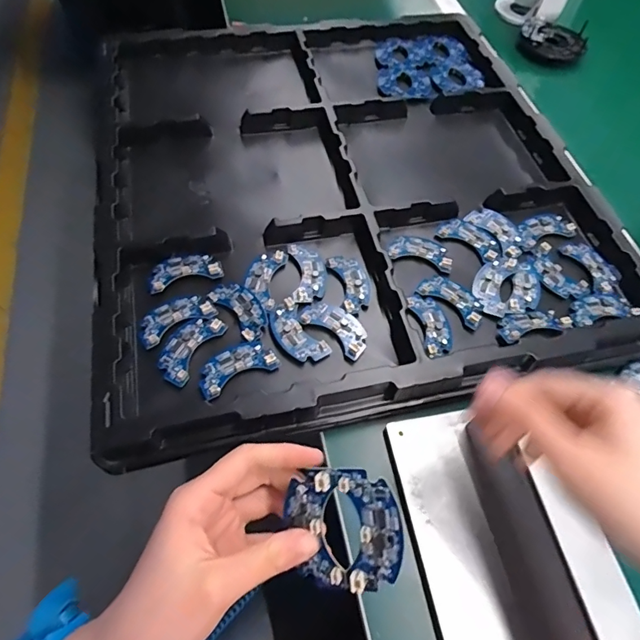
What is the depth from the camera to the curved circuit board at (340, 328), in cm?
38.7
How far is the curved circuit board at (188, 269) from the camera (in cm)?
41.0
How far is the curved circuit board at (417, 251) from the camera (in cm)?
43.7
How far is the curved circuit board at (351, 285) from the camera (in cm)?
41.2
